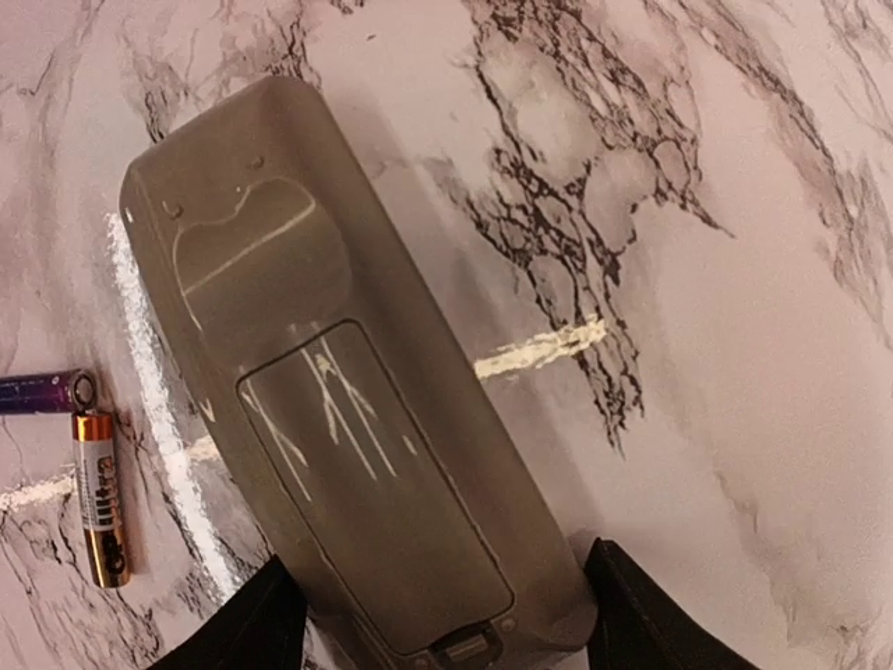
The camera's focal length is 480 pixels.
If you counted objects on each side of the photo's vertical midline, which side's count, right or left, would include the purple-wrapped cylindrical battery at x=57, y=391?
[A] right [B] left
Answer: [B]
Nudging the small gold-ended battery at x=94, y=429 so it sits nearer the image's vertical centre line means moving it which way, right or left?
[A] left [B] right
Answer: [B]
In the camera image, with column numbers increasing rightward, does the purple-wrapped cylindrical battery at x=57, y=391 have a smaller or larger column number than the gripper?
[A] larger [B] smaller
Answer: [B]
